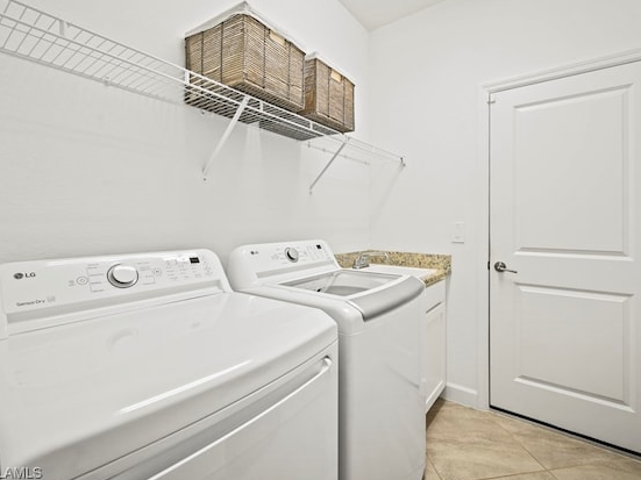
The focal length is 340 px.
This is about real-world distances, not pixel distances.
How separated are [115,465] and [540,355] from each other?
2235mm

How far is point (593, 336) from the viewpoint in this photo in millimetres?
1830

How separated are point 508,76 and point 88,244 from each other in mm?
2392

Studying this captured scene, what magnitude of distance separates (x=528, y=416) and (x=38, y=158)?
8.80ft

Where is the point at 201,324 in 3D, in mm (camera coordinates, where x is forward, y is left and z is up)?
(911, 313, -225)

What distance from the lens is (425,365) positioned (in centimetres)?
154

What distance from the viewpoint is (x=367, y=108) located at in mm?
2691

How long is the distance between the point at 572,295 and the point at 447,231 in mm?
808

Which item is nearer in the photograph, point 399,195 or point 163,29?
point 163,29

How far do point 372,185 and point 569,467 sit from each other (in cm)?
206

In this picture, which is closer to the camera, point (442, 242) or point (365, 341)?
point (365, 341)

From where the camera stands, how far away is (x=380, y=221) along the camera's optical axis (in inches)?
103

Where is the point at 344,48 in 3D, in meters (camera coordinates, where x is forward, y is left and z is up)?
(2.41, -0.18, 1.38)

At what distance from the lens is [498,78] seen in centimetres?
210

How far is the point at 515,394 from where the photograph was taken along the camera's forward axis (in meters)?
2.06

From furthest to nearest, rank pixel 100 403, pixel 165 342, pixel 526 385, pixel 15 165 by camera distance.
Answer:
pixel 526 385, pixel 15 165, pixel 165 342, pixel 100 403

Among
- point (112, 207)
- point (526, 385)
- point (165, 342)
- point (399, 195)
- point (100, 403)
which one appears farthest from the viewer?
point (399, 195)

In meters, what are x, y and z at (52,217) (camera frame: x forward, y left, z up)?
(1.07, 0.82, 0.07)

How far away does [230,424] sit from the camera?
0.66m

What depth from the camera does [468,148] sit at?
7.30 feet

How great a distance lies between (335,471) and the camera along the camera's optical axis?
951 millimetres

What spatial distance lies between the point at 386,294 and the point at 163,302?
2.48 feet

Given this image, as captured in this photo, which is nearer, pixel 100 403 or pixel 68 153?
pixel 100 403
